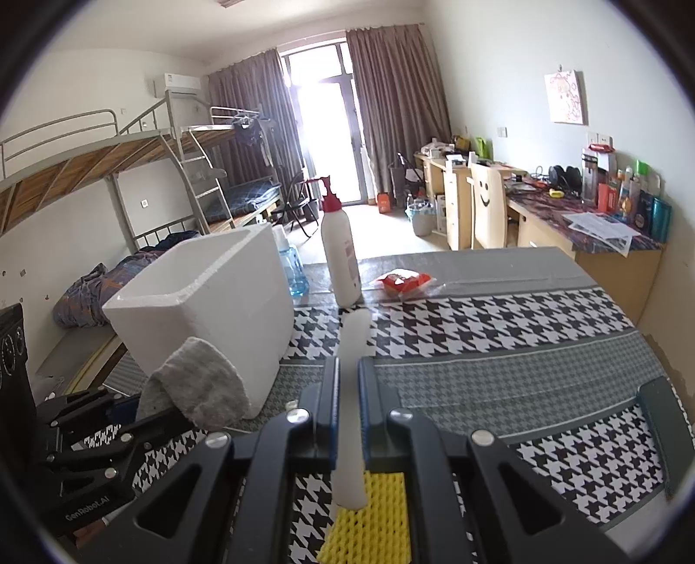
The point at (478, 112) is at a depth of 190 cm.
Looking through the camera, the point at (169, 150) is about 134 cm away.
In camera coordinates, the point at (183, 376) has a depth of 12 cm.
